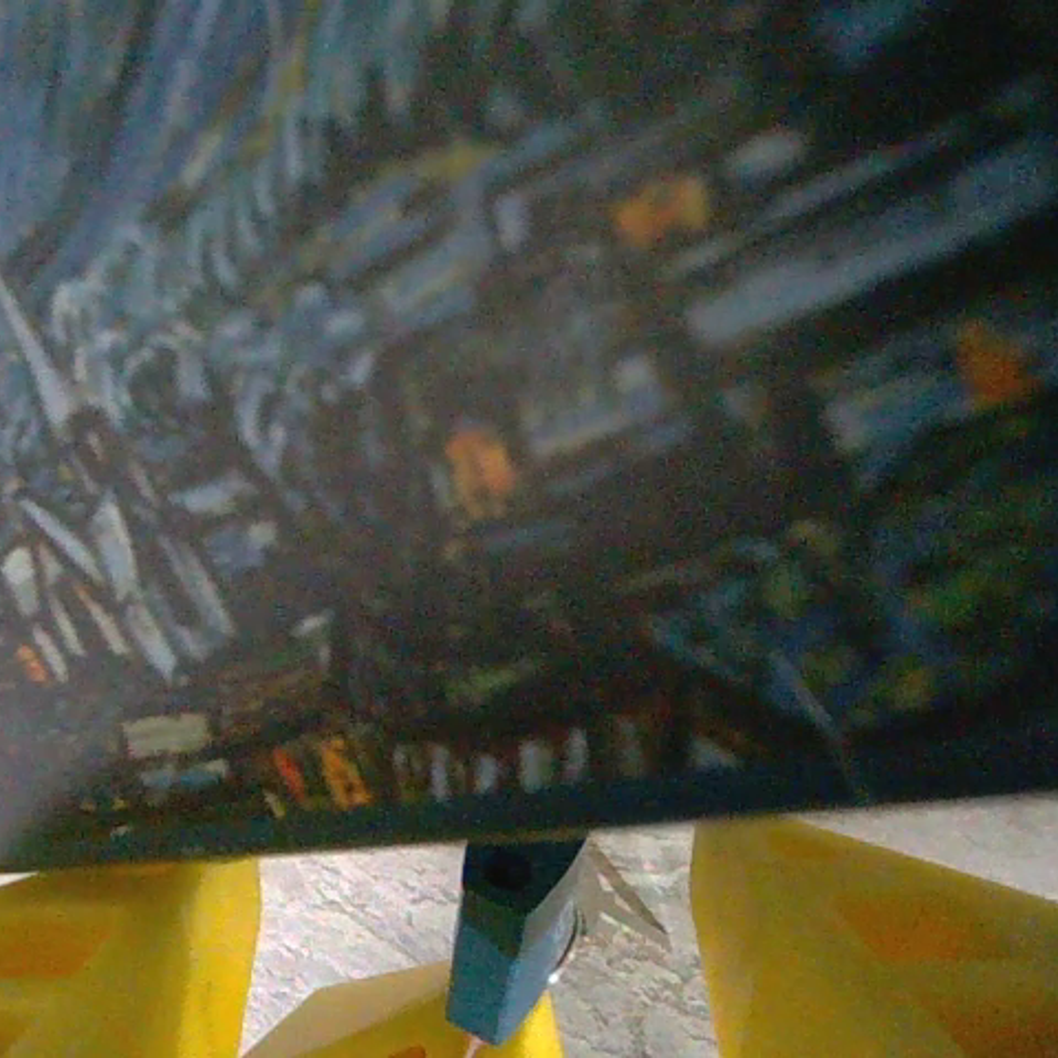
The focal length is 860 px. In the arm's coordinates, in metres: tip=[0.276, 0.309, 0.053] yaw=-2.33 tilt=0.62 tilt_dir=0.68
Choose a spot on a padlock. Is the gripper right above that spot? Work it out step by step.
Padlock: pixel (510, 935)
Going straight down, the gripper lands at: (475, 855)
Offset right in the picture ≈ 0.008 m
Offset up in the picture ≈ -0.002 m
Picture right, in the arm's axes = (cos(yaw), sin(yaw)) = (cos(-2.33), sin(-2.33)) = (-0.688, -0.725)
Picture up, in the arm's axes = (-sin(yaw), cos(yaw)) = (0.725, -0.688)
Move = offset right × picture right + offset up × picture up = 0.008 × (-0.688, -0.725) + (-0.002) × (0.725, -0.688) = (-0.007, -0.004) m
New position = tip + move = (0.276, 0.309) + (-0.007, -0.004) = (0.269, 0.305) m
Distance to move = √((-0.007)² + (-0.004)²) = 0.008 m
Lined up (within 0.02 m)? 0.008 < 0.02, so yes
